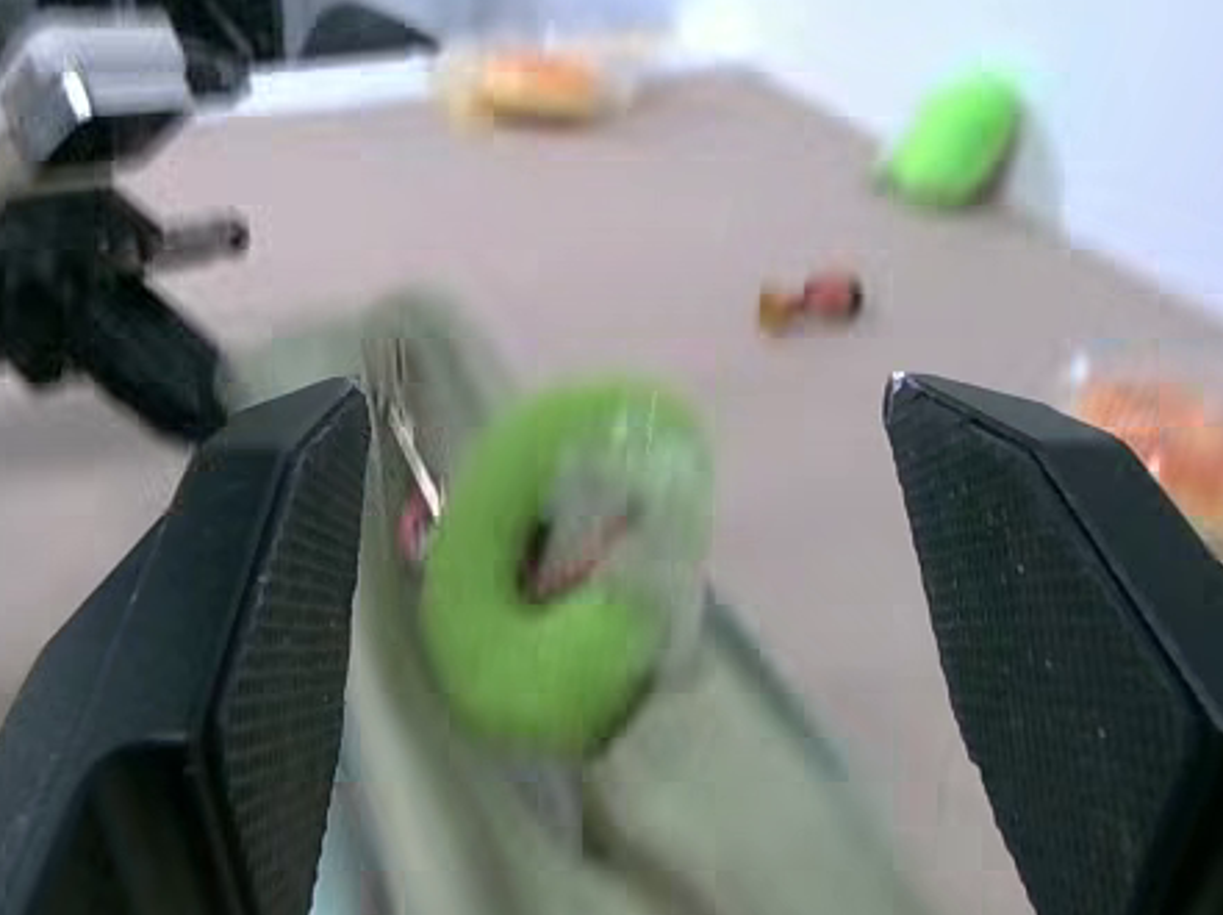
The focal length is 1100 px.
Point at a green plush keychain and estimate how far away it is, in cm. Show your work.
Pixel: (947, 162)
Endpoints: (919, 203), (1003, 76)
Size in pixels = √((1003 - 919)² + (203 - 76)²) = 152 px
Real size ≈ 10.2 cm
Depth = focal length × real size / size in pixels = 1100 × 10.2 / 152 = 73.8 cm
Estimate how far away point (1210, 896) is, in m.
0.06
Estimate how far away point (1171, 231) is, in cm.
65.5
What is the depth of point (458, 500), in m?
0.21
